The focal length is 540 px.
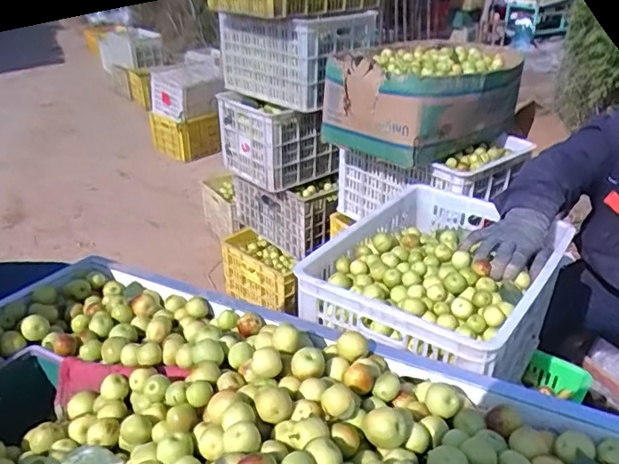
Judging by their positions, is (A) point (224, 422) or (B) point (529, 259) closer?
(A) point (224, 422)

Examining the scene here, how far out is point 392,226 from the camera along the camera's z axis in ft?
3.718

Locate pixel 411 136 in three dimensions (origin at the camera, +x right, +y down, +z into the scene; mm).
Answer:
(238, -224, 1273)

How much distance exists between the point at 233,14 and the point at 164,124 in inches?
58.84

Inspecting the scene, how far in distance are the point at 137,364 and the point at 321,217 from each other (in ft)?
3.825

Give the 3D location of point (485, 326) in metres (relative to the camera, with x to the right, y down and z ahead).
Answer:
(0.267, 0.144, 0.827)

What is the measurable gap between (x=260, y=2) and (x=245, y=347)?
1003mm

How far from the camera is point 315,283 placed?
2.813 ft

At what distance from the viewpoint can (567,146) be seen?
1173mm

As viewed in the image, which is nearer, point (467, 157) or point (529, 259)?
point (529, 259)

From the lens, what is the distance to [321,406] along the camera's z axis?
1.846 feet

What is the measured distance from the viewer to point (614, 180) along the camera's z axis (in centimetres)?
121.8

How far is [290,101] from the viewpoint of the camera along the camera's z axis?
161.1 cm

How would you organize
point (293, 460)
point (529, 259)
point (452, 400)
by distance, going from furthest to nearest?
point (529, 259) → point (452, 400) → point (293, 460)

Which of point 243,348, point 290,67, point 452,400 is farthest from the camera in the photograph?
point 290,67

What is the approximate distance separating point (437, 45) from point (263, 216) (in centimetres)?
81.5

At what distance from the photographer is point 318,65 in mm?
1499

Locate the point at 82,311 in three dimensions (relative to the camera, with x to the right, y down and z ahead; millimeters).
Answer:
(-347, 121, 830)

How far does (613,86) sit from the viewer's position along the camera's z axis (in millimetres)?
2511

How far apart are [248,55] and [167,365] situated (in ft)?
3.822

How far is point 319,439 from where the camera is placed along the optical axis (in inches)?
18.98

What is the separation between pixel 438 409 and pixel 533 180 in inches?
23.67

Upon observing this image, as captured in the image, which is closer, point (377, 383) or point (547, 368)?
point (377, 383)
